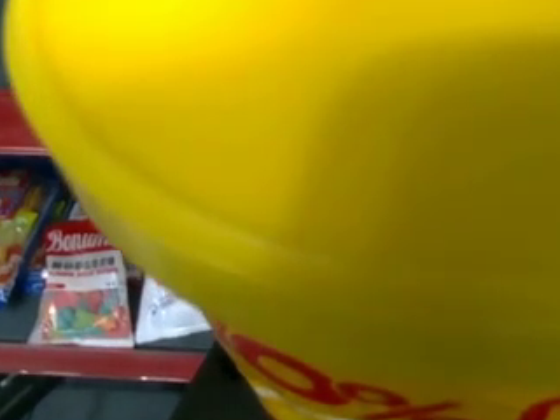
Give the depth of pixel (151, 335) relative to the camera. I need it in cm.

72cm

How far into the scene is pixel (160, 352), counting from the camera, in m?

0.72m

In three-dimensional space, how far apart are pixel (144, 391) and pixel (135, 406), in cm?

3cm

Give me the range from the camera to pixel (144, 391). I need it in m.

1.11m

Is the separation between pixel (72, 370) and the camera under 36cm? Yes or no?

no

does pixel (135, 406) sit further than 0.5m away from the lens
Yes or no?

yes

